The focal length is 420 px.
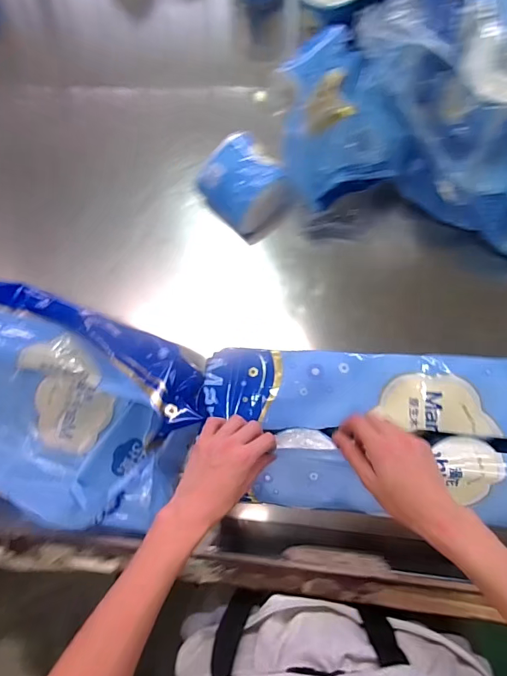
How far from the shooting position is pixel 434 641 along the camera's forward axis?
0.444m

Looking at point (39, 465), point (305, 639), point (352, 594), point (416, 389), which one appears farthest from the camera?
point (39, 465)

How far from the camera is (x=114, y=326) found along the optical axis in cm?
61.4

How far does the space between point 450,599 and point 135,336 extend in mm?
513

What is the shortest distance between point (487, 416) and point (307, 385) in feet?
0.747

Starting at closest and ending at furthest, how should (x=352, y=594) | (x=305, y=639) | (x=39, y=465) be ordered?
(x=305, y=639), (x=352, y=594), (x=39, y=465)

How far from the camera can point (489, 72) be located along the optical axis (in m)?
0.455

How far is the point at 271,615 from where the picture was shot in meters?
0.445

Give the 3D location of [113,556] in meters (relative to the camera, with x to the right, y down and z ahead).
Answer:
(-0.170, 0.264, 0.505)

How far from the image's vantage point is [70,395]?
2.236ft

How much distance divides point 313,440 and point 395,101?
454 mm

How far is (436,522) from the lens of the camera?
1.321 ft

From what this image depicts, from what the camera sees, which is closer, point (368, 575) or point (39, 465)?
point (368, 575)

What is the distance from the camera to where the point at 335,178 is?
1.876 ft

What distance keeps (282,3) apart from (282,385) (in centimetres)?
68.5

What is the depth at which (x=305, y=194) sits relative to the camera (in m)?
0.609

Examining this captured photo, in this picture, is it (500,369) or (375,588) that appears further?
(500,369)

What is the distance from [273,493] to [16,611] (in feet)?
1.729

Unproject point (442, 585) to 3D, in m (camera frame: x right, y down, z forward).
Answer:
(0.218, 0.284, 0.480)

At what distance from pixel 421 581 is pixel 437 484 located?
15.4 centimetres

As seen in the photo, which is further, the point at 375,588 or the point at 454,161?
the point at 454,161

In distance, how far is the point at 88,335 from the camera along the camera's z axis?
0.629m

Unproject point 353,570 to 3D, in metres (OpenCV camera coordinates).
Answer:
(0.119, 0.277, 0.497)
